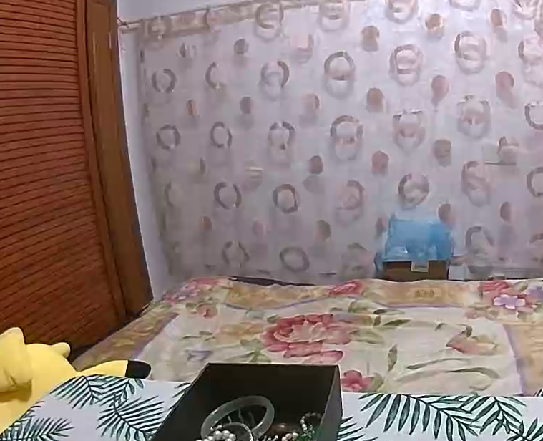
At what distance from the camera does pixel [76, 264] appear, in metres? 1.30 m
Give the depth of pixel [302, 424] relative to the camera. Give it in metres. 0.36 m
Is pixel [411, 37] nearer the camera than pixel [134, 135], or is it the reverse? Pixel [411, 37]
